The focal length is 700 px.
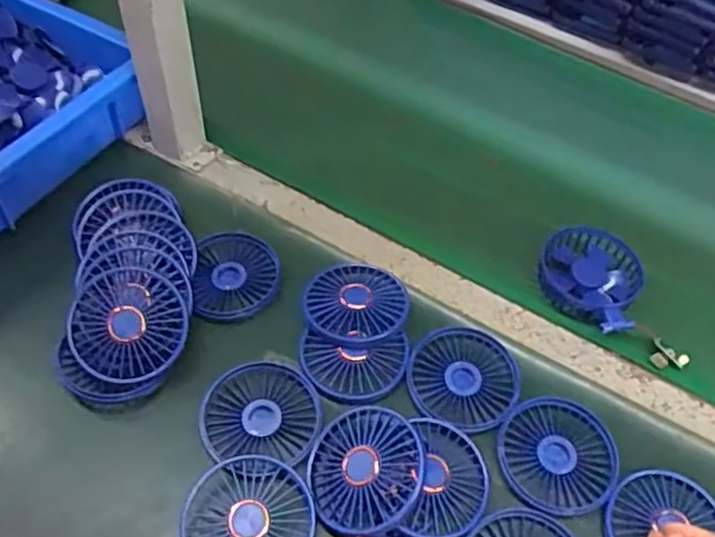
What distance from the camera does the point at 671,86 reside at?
0.80m

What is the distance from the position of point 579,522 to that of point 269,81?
0.56m

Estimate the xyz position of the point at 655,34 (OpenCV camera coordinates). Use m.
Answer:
(0.354, -0.278, 0.818)

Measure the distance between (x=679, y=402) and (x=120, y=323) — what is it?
44.0 centimetres

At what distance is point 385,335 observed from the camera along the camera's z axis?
56.2 cm

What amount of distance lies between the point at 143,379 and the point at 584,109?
0.55 m

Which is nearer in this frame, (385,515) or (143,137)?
(385,515)

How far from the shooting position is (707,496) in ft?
1.65

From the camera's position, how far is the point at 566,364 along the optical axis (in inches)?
22.48

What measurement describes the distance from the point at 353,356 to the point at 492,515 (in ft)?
0.52

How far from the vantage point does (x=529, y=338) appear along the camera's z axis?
58.8cm

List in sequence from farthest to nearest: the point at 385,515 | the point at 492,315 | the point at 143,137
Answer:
the point at 143,137 > the point at 492,315 > the point at 385,515

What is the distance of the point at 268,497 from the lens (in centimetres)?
49.7

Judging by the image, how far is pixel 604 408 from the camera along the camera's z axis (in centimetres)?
54.4

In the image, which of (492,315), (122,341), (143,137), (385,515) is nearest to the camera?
(385,515)

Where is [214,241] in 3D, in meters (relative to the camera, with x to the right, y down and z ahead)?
(-0.126, -0.024, 0.624)

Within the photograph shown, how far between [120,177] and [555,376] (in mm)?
412

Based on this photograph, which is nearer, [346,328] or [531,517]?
[531,517]

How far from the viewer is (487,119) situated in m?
0.80

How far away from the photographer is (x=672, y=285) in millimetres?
662

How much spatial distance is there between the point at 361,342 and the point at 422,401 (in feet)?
0.22

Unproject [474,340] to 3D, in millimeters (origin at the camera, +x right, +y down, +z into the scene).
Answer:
(96, 59, 572)

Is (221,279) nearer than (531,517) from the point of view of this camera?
No
